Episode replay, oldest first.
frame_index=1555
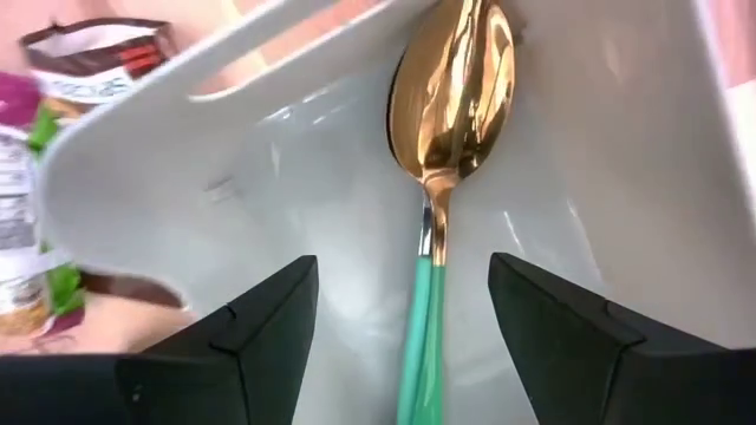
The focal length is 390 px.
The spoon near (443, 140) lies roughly 4.5 cm from the fingertips.
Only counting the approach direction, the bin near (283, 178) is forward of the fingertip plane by 5.8 cm.
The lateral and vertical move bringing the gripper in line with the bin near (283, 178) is 4.9 cm left and 1.3 cm up.
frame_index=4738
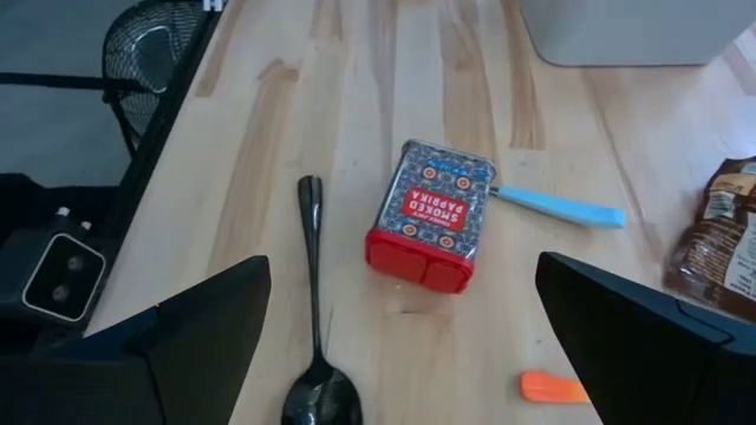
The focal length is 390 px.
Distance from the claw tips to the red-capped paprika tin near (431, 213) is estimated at 12.8 cm.
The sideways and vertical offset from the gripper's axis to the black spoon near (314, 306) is 5.0 cm left and 8.9 cm down.
